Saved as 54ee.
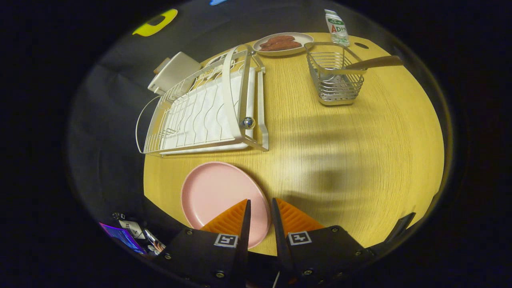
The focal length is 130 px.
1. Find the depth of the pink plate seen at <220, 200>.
24 cm
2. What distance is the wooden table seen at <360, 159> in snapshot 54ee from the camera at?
17 cm
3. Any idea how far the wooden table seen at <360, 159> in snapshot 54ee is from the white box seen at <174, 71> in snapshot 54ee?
60 cm
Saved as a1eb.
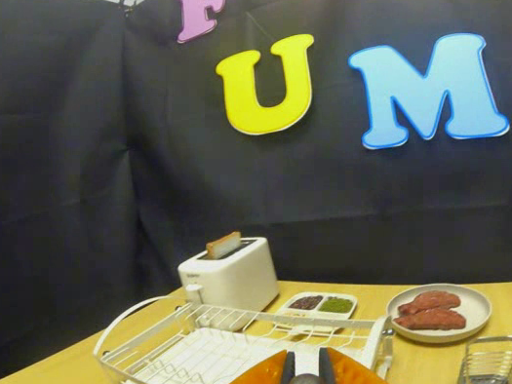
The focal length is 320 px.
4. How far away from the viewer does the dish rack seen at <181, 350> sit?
50 cm
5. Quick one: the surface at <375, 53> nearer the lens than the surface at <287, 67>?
yes
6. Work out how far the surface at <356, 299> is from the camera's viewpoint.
65 cm
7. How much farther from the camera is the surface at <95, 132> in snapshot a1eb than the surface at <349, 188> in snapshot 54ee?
79 cm
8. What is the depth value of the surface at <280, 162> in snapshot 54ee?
22 cm
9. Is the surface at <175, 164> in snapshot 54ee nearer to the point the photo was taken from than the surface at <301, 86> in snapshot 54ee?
no
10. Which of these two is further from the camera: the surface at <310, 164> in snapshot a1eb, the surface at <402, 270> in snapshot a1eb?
the surface at <310, 164> in snapshot a1eb
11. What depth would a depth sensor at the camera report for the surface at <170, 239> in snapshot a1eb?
106 cm
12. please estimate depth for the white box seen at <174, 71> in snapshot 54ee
31 cm
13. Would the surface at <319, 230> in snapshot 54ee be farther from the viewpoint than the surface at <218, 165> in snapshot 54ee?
no
